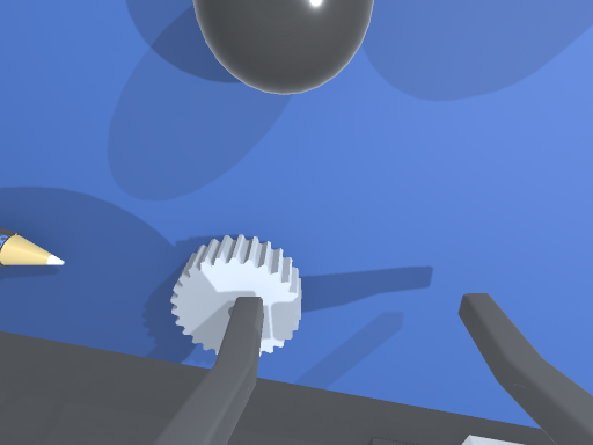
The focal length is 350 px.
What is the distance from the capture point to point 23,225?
0.423 ft

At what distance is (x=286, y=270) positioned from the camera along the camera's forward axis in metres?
0.126

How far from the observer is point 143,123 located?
11.1cm

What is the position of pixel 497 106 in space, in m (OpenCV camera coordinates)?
(0.062, -0.036, 0.107)

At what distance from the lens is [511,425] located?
1.303m

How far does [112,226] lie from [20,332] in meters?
0.076

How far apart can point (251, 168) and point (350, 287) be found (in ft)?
0.203

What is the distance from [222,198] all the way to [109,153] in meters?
0.040

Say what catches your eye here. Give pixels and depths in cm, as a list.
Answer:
- gear (232, 281): 12.0 cm

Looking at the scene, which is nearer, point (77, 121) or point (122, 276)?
point (77, 121)

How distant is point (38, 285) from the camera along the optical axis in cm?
14.2

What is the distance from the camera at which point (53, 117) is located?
0.363ft

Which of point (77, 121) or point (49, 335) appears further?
point (49, 335)

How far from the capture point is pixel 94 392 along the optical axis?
124.8cm

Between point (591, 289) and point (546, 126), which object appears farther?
point (591, 289)

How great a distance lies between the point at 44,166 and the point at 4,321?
0.082 meters

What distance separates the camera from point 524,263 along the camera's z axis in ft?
0.439

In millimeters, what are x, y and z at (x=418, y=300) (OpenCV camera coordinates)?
(50, 32, 143)
